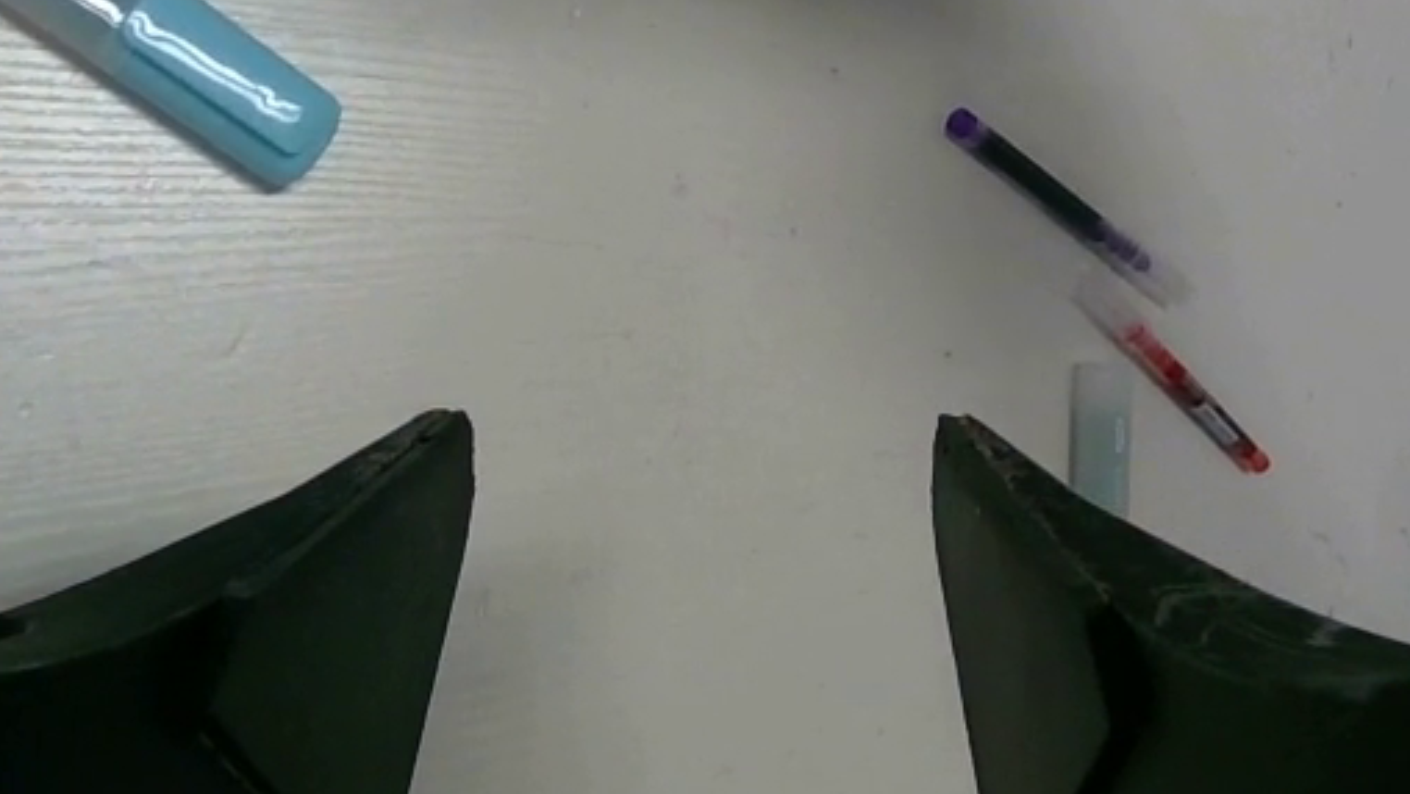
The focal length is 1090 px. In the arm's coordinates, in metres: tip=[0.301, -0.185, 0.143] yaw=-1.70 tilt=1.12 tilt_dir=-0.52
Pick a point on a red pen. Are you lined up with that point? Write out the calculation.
Red pen: pixel (1119, 320)
Spot straight below the gripper: (372, 430)
Offset right in the picture ≈ 0.284 m
Offset up in the picture ≈ 0.042 m
Picture right, in the arm's axes = (cos(yaw), sin(yaw)) = (cos(-1.70), sin(-1.70)) = (-0.129, -0.992)
Picture up, in the arm's axes = (-sin(yaw), cos(yaw)) = (0.992, -0.129)
Move = offset right × picture right + offset up × picture up = 0.284 × (-0.129, -0.992) + 0.042 × (0.992, -0.129) = (0.005, -0.287) m
New position = tip + move = (0.301, -0.185) + (0.005, -0.287) = (0.306, -0.472) m
Distance to move = √(0.005² + (-0.287)²) = 0.287 m
Lined up (within 0.02 m)? 0.287 ≥ 0.02, so no
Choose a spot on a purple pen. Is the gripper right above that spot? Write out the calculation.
Purple pen: pixel (1150, 276)
Spot straight below the gripper: (372, 430)
Offset right in the picture ≈ 0.306 m
Offset up in the picture ≈ 0.061 m
Picture right, in the arm's axes = (cos(yaw), sin(yaw)) = (cos(-1.70), sin(-1.70)) = (-0.129, -0.992)
Picture up, in the arm's axes = (-sin(yaw), cos(yaw)) = (0.992, -0.129)
Move = offset right × picture right + offset up × picture up = 0.306 × (-0.129, -0.992) + 0.061 × (0.992, -0.129) = (0.021, -0.311) m
New position = tip + move = (0.301, -0.185) + (0.021, -0.311) = (0.322, -0.496) m
Distance to move = √(0.021² + (-0.311)²) = 0.312 m
Lined up (within 0.02 m)? 0.312 ≥ 0.02, so no
